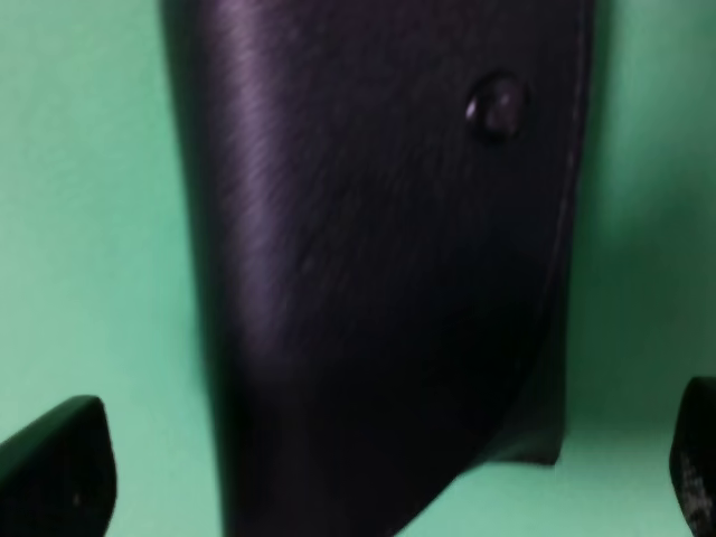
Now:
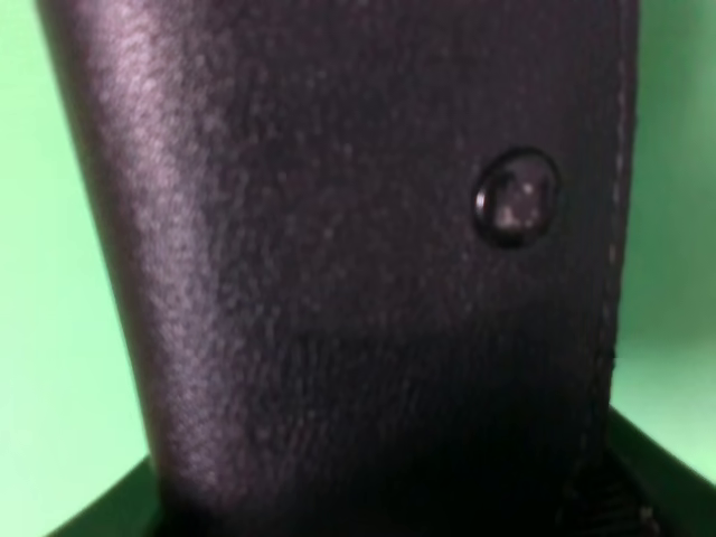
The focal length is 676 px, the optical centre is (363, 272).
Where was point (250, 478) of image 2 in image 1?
moved
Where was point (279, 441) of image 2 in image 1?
moved
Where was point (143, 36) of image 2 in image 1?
out of view
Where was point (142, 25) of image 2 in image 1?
out of view
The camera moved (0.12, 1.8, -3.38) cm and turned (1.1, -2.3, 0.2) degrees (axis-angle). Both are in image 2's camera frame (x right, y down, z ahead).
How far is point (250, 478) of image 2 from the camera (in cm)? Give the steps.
In image 1: it moved, so can't triangulate
Depth by eye ≈ 7.5 cm
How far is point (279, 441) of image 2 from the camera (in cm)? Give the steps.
In image 1: it moved, so can't triangulate
Depth by eye ≈ 7.4 cm
